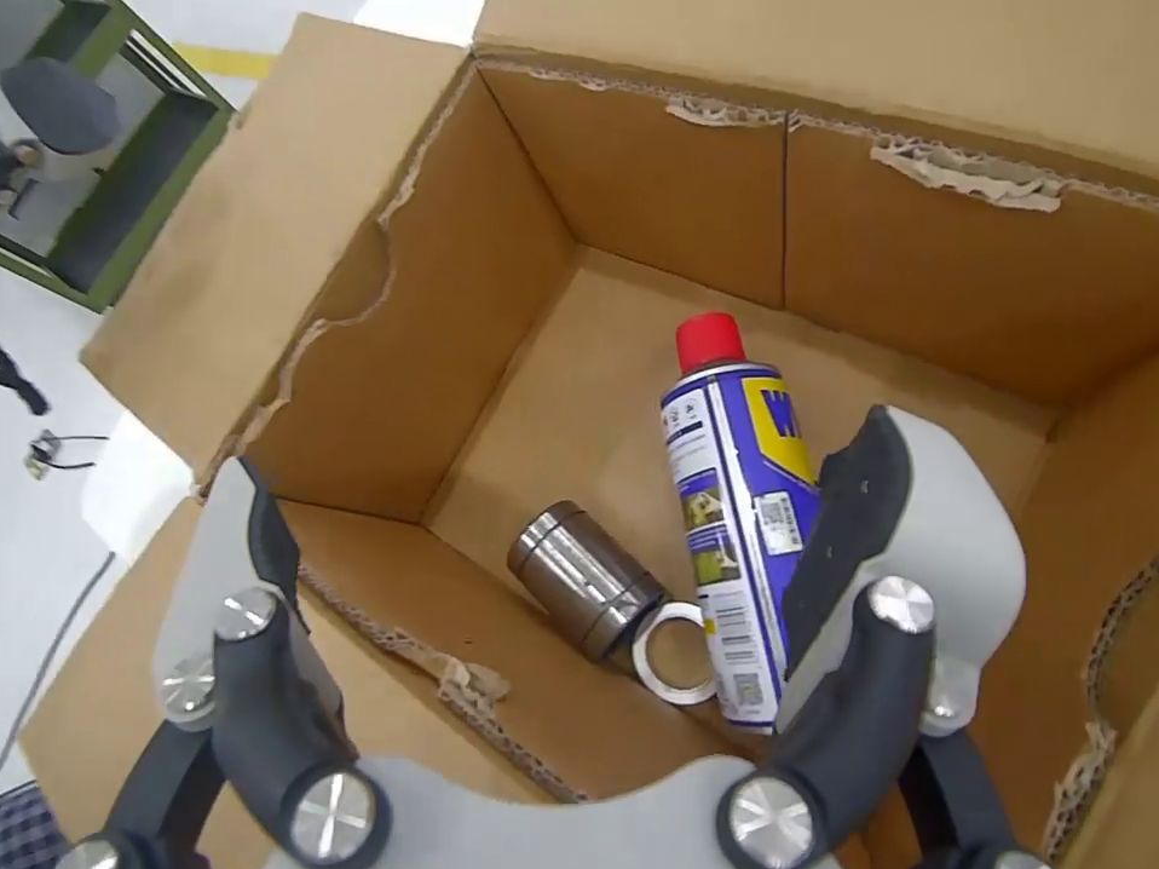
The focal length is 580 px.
[request] Scanning the photo from top to bottom, do you reach the red cap at 708,337 before the shiny steel cylinder at 594,590? Format: JSON
[reply] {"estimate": "yes"}
[request] Starting a slow upward pan at the bottom of the picture, which would a viewer see before the other: the shiny steel cylinder at 594,590 or the red cap at 708,337? Format: JSON
[reply] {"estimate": "the shiny steel cylinder"}
